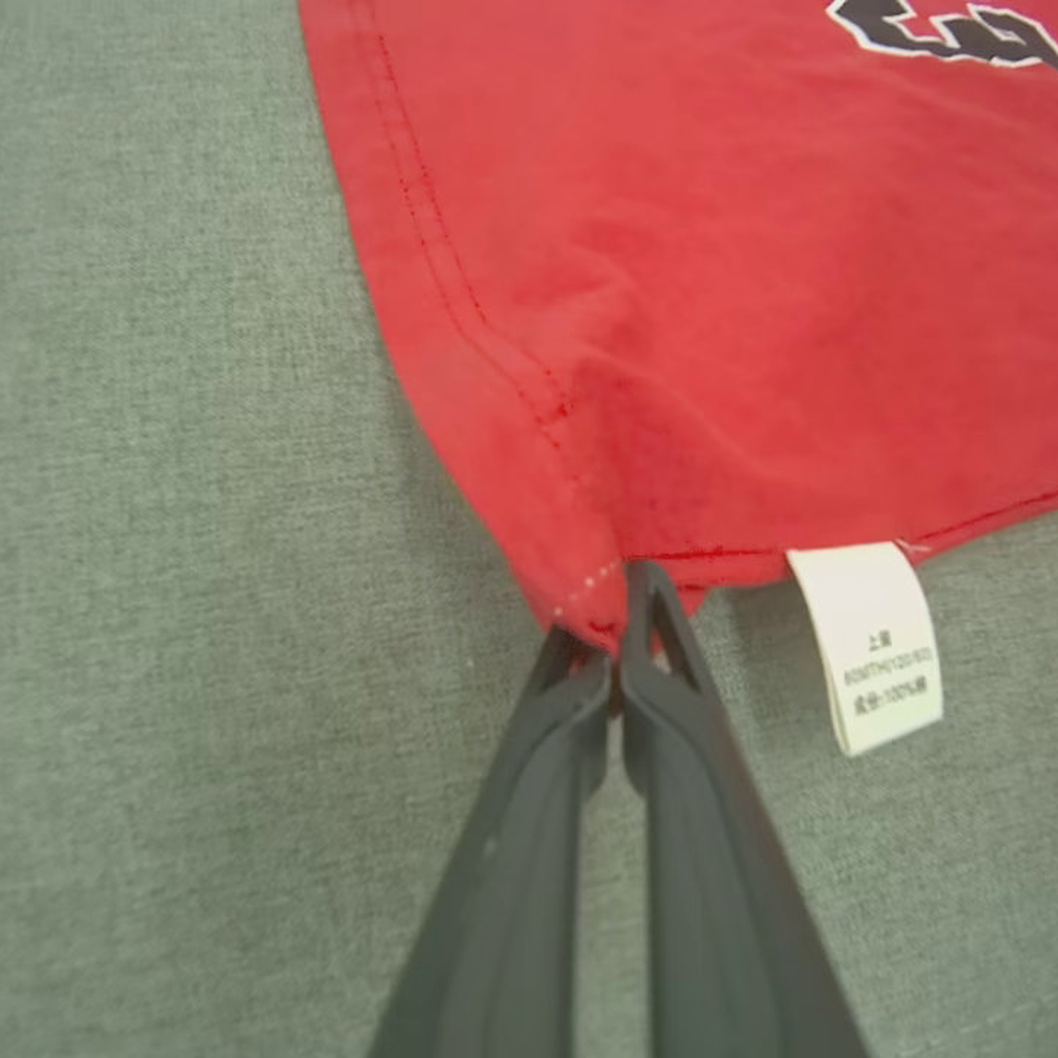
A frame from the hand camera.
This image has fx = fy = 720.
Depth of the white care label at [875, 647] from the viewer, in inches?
4.2 in
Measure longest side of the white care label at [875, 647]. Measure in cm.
3.0 cm
